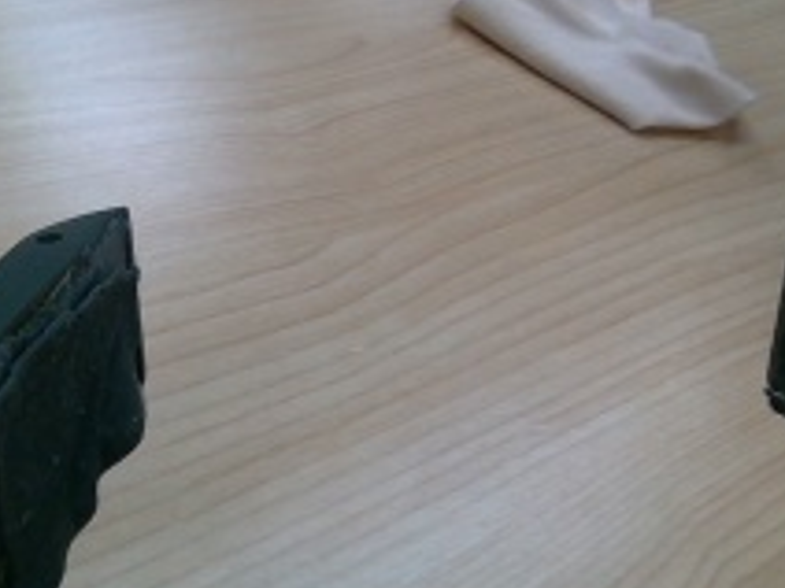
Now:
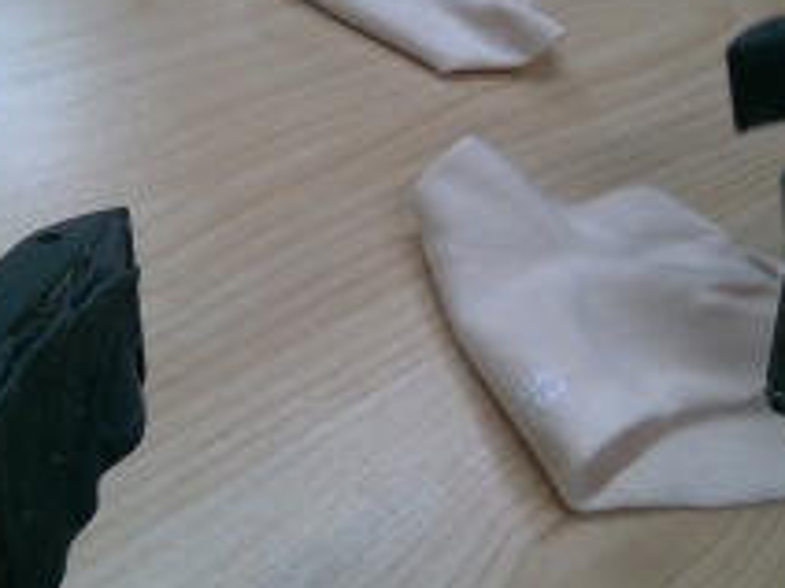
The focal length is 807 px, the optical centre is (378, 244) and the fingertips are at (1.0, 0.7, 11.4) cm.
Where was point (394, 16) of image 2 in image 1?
[589, 72]
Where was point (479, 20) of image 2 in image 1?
[672, 81]
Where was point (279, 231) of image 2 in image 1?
[493, 265]
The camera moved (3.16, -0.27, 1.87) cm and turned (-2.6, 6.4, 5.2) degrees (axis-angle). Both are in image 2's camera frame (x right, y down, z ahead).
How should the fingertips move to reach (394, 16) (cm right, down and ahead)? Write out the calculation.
Match in image 1: (589, 72)
Lens distortion: small
Without the rotation = (589, 72) rotated by (2.6, -6.4, -5.2) degrees = (479, 23)
Disparity in x = 479 − 394 = 85 px
Pixels from centre = 479 − 378 = 101 px
Depth = (focal length × move right − pixels from centre × move ahead) ÷ disparity = (807 × 3.16 − 101 × 1.87) ÷ 85 = (2550.12 − 188.87) ÷ 85 = 2361.25 ÷ 85 = 27.8 cm
Right of the camera = (x − centre x) × depth ÷ focal length = (394 − 378) × 27.8 ÷ 807 = 0.6 cm
Down from the camera = (y − centre y) × depth ÷ focal length = (16 − 244) × 27.8 ÷ 807 = -7.9 cm
From the fingertips = (right, down, depth) − fingertips = (0.6, -7.9, 27.8) − (1.0, 0.7, 11.4) = (-0.4, -8.6, 16.4) cm
Between the fingers? no
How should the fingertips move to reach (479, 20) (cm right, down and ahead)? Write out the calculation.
Match in image 1: (672, 81)
Lens distortion: small
Without the rotation = (672, 81) rotated by (2.6, -6.4, -5.2) degrees = (559, 27)
Disparity in x = 559 − 479 = 80 px
Pixels from centre = 559 − 378 = 181 px
Depth = (focal length × move right − pixels from centre × move ahead) ÷ disparity = (807 × 3.16 − 181 × 1.87) ÷ 80 = (2550.12 − 338.47) ÷ 80 = 2211.65 ÷ 80 = 27.6 cm
Right of the camera = (x − centre x) × depth ÷ focal length = (479 − 378) × 27.6 ÷ 807 = 3.5 cm
Down from the camera = (y − centre y) × depth ÷ focal length = (20 − 244) × 27.6 ÷ 807 = -7.7 cm
From the fingertips = (right, down, depth) − fingertips = (3.5, -7.7, 27.6) − (1.0, 0.7, 11.4) = (2.5, -8.4, 16.2) cm
Between the fingers? no
